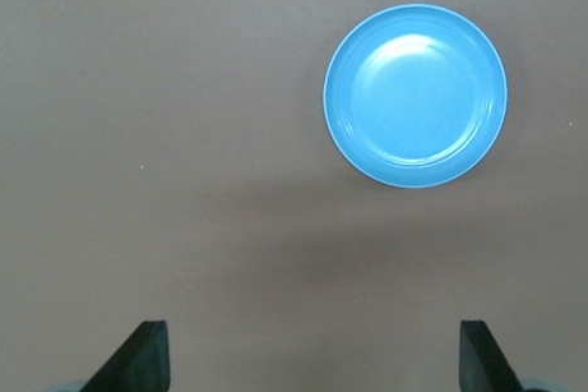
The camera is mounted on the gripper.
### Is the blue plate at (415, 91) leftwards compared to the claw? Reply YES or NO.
NO

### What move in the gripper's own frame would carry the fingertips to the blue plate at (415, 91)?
85 mm to the right / 87 mm up / 392 mm forward

